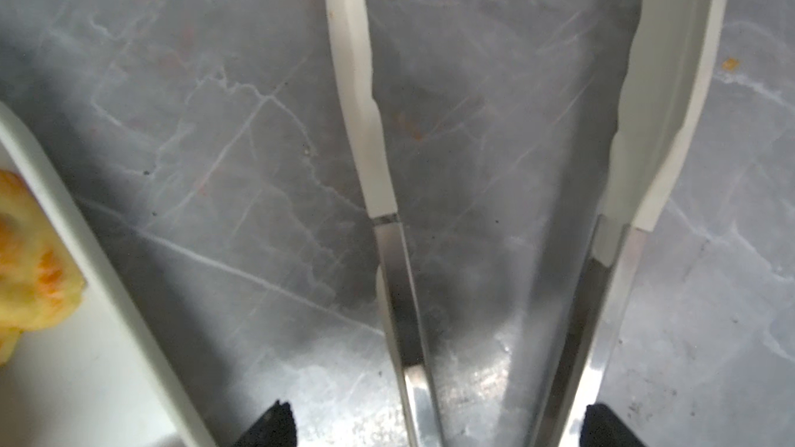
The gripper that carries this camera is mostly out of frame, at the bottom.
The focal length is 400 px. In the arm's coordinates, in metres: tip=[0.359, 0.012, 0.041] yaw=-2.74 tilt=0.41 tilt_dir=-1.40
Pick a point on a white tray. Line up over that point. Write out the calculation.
White tray: pixel (79, 430)
Going straight down, the gripper lands at: (424, 381)
Error right in the image ≈ -0.094 m
Error up in the image ≈ -0.008 m
Image right, in the arm's axes = (cos(yaw), sin(yaw)) = (cos(-2.74), sin(-2.74)) = (-0.920, -0.391)
Image up, in the arm's axes = (-sin(yaw), cos(yaw)) = (0.391, -0.920)
Move = error right · image right + error up · image up = -0.094 · (-0.920, -0.391) + (-0.008) · (0.391, -0.920) = (0.083, 0.044) m
Goal = tip + move = (0.359, 0.012) + (0.083, 0.044) = (0.442, 0.056) m
Distance to move = √(0.083² + 0.044²) = 0.094 m
Already lined up (within 0.02 m)? 0.094 ≥ 0.02, so no
